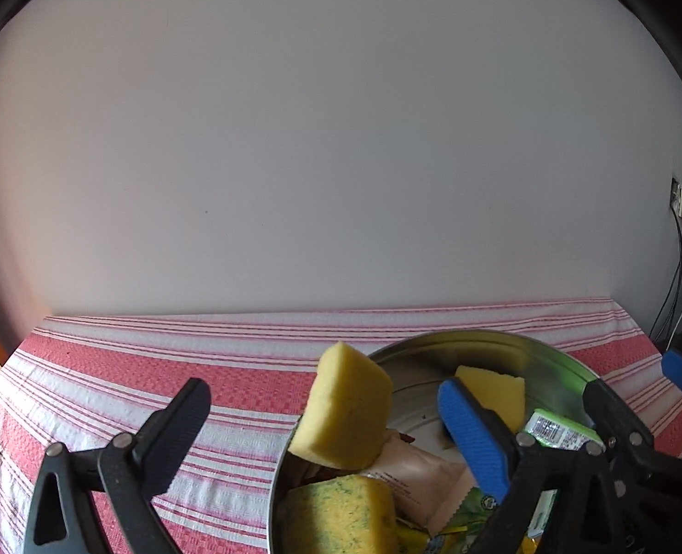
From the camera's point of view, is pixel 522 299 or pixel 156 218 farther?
pixel 522 299

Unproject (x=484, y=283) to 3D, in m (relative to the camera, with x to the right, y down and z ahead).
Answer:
(0.182, 0.005, 0.327)

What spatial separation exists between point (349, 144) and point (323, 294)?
167 mm

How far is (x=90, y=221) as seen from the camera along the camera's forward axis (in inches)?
9.96

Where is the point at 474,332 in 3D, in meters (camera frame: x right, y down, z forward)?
(0.093, 0.037, 0.179)

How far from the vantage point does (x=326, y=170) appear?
257 mm

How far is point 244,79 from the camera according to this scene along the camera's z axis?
20.6 centimetres

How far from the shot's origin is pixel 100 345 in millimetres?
255

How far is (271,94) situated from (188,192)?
131 mm

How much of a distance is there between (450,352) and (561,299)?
31.6 cm

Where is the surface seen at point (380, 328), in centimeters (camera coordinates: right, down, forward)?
(4.2, 5.4, 29.5)

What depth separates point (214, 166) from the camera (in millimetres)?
246

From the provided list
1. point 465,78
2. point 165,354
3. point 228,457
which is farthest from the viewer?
point 165,354

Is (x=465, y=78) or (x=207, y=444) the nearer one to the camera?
(x=207, y=444)

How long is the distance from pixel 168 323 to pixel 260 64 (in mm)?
310

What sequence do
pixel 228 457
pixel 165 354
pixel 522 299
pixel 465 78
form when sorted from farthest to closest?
pixel 522 299 > pixel 165 354 > pixel 465 78 > pixel 228 457

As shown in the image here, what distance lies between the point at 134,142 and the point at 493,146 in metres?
0.382

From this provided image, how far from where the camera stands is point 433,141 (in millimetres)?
246

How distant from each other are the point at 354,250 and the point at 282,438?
197 millimetres

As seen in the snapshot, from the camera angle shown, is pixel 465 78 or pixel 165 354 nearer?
pixel 465 78

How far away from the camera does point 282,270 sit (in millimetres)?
306

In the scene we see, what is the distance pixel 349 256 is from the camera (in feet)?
0.990

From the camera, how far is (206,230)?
277 millimetres
